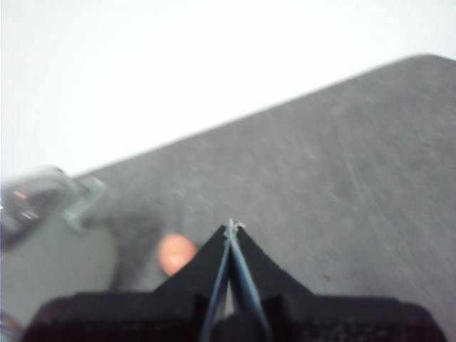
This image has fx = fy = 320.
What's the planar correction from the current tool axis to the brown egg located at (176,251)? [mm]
Shift 64 mm to the left and 145 mm down.
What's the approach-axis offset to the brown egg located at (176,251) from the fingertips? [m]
Around 0.190 m forward.
